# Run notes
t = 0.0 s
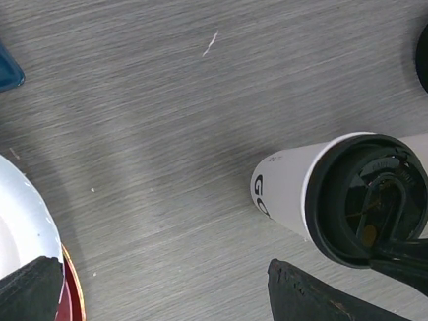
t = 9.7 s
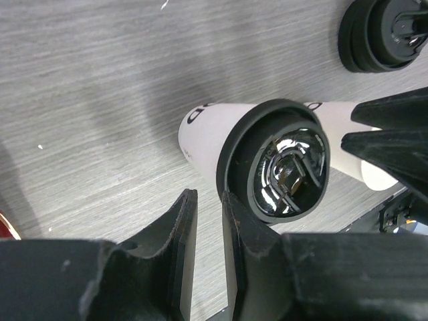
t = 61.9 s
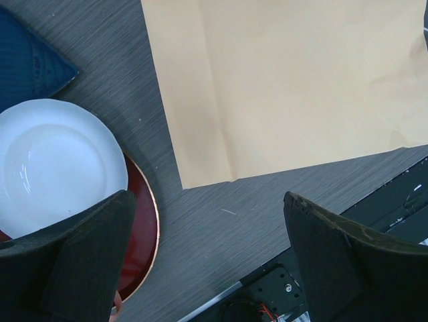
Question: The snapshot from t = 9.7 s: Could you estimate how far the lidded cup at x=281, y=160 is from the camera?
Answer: ~16.3 cm

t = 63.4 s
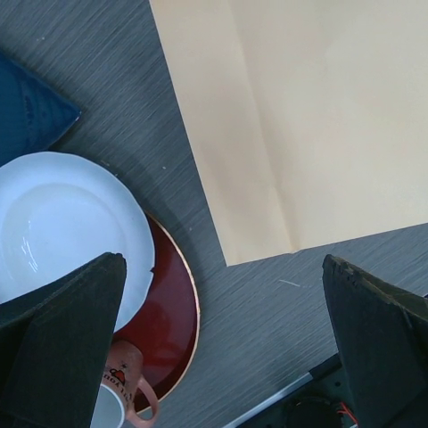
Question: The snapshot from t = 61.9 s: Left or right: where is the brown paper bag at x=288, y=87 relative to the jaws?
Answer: right

